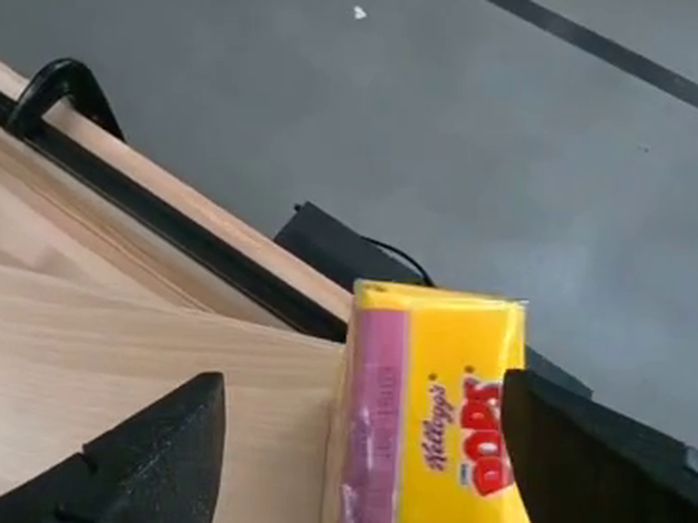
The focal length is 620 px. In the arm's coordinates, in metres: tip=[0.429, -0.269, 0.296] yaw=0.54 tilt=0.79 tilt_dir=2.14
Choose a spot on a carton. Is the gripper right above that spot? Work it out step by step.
Carton: pixel (430, 445)
Going straight down, the gripper lands at: (364, 428)
Offset right in the picture ≈ 0.014 m
Offset up in the picture ≈ -0.004 m
Picture right, in the arm's axes = (cos(yaw), sin(yaw)) = (cos(0.54), sin(0.54)) = (0.858, 0.514)
Picture up, in the arm's axes = (-sin(yaw), cos(yaw)) = (-0.514, 0.858)
Move = offset right * picture right + offset up * picture up = 0.014 * (0.858, 0.514) + (-0.004) * (-0.514, 0.858) = (0.014, 0.004) m
New position = tip + move = (0.429, -0.269) + (0.014, 0.004) = (0.443, -0.265) m
Length of the move = sqrt(0.014^2 + 0.004^2) = 0.015 m
Lined up (within 0.02 m)? 0.015 < 0.02, so yes
